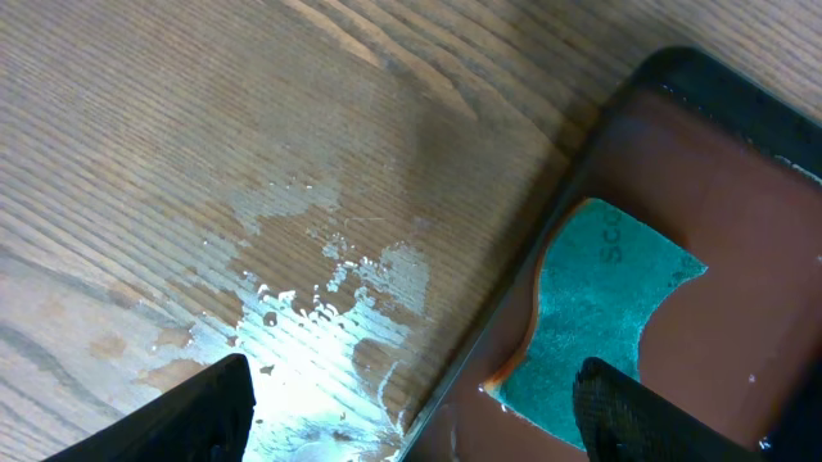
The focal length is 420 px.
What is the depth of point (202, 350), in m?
0.238
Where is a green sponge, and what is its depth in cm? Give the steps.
Location: (612, 268)
Endpoints: (526, 419), (646, 226)
Span in the image = sqrt((646 - 526)**2 + (419 - 226)**2) = 227 px
Physical span ~ 11.3 cm
Depth = focal length * physical span / span in the image = 420 * 11.3 / 227 = 20.9 cm
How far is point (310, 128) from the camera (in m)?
0.235
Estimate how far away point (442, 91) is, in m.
0.235
